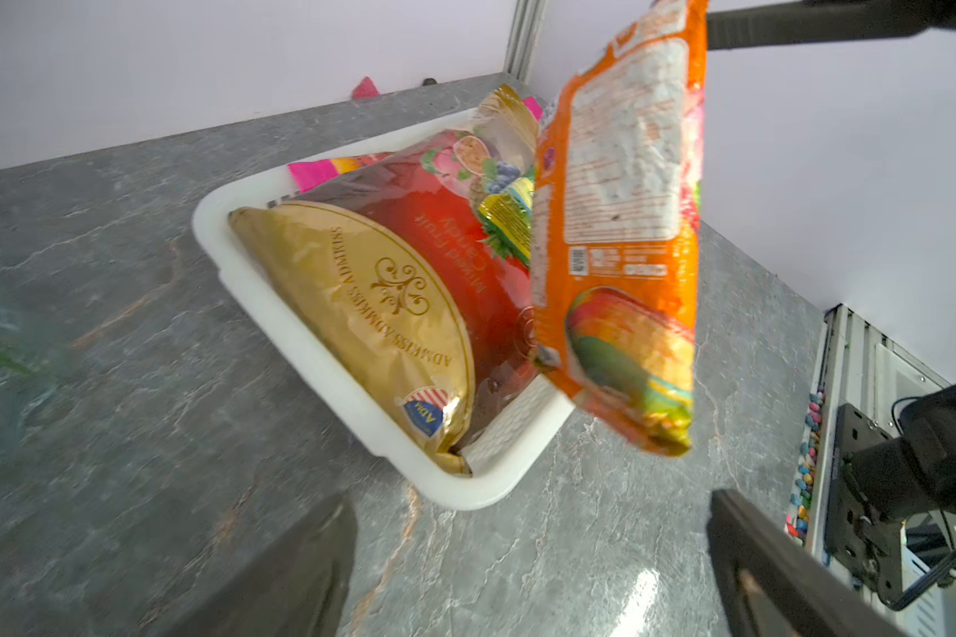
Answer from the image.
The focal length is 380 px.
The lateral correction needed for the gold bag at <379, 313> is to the left.
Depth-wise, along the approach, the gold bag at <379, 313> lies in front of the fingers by 13.2 centimetres.
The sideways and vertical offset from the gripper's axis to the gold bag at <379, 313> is 8.7 centimetres to the left and 2.1 centimetres down.
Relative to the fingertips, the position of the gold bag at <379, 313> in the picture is higher.
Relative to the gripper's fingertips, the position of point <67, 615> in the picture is lower.
